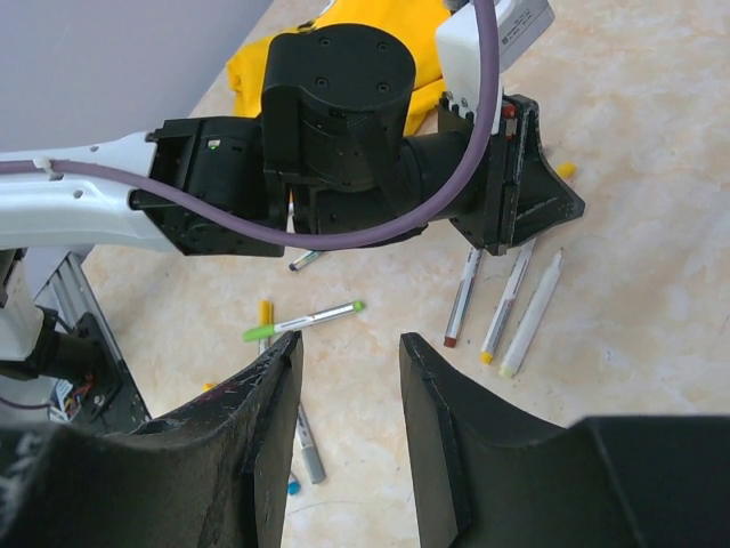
**Question:** In this photo, does the spot at <388, 295> lie less than 30cm from the point the shot was taken from?
**Answer:** no

**Question:** Along the viewing direction, how far away is the spot at <376, 259>?
**Answer:** about 45.7cm

**Question:** Between the spot at <388, 295> and the spot at <248, 169>, how far is it?
**Answer:** about 21.3cm

**Question:** So how far away from us is the spot at <242, 104> in this picture?
**Answer:** about 65.7cm

**Question:** The spot at <194, 74> is how far from the camera?
**Answer:** about 84.3cm

**Question:** Report the depth value at the spot at <418, 204>.
**Answer:** about 26.4cm

